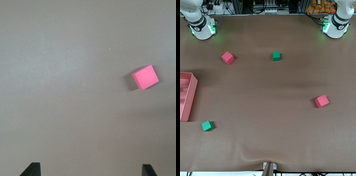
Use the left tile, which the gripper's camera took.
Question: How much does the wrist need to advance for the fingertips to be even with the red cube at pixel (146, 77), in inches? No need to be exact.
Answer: Approximately 16 in.

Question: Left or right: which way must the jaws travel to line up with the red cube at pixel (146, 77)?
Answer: Right, I think.

